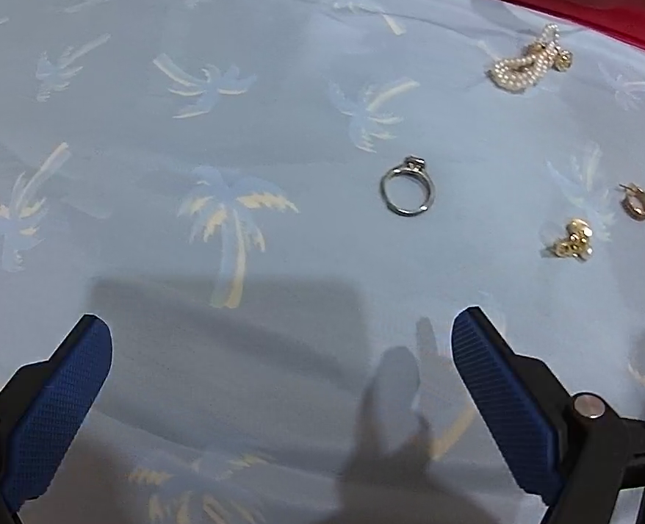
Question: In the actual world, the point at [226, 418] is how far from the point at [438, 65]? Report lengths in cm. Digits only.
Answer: 19

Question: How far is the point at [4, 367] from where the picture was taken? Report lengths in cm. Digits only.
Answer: 12

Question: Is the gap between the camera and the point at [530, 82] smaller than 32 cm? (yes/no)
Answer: Yes

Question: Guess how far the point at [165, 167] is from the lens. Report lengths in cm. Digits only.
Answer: 17

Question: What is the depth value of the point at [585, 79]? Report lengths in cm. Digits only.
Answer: 22

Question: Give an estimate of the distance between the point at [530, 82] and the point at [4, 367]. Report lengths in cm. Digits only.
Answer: 26

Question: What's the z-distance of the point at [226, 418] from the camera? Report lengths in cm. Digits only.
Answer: 13

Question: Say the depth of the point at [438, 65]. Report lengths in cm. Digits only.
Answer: 21

